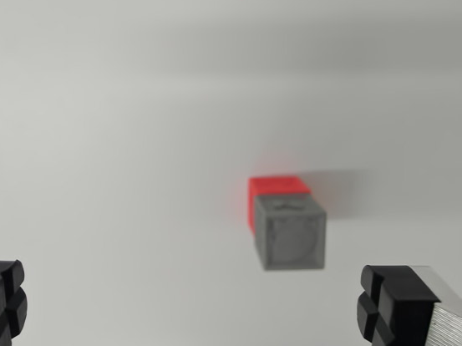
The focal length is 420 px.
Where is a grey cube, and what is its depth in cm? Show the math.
Position in the image: (290, 221)
Edges: (290, 195), (290, 269)
Span in the image = 269 − 195 = 74 px
Real span ≈ 7.0 cm
Depth = focal length × real span ÷ span in the image = 420 × 7.0 ÷ 74 = 39.7 cm
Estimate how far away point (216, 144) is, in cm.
45.5
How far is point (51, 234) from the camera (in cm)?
47.3
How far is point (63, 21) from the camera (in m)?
0.421
